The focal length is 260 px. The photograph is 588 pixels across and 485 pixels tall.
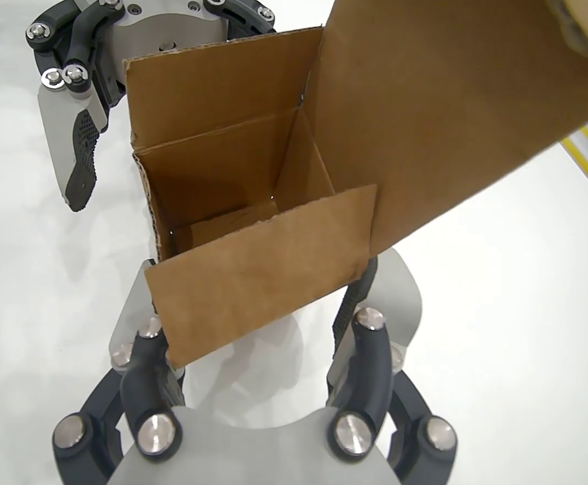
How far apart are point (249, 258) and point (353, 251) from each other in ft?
0.12

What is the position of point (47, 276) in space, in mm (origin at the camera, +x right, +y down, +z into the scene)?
(-160, 23, 151)

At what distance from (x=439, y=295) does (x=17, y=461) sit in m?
0.28

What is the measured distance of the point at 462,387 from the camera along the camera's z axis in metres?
0.19

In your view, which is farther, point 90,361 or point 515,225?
point 515,225

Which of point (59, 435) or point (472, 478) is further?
point (472, 478)

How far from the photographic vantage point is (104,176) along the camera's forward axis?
18.6cm

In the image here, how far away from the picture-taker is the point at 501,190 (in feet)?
0.90

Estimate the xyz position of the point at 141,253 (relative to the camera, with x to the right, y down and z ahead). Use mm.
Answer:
(-106, 10, 171)

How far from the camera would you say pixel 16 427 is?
12.0cm

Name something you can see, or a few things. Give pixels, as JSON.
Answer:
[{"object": "carton", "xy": [229, 190]}]

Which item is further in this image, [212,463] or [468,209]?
[468,209]

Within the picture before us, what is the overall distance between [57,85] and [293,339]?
0.583 ft

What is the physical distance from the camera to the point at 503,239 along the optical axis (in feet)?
0.82

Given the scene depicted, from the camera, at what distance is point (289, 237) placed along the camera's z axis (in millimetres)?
76

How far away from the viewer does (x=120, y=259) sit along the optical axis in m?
0.17

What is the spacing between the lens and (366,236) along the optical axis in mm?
91
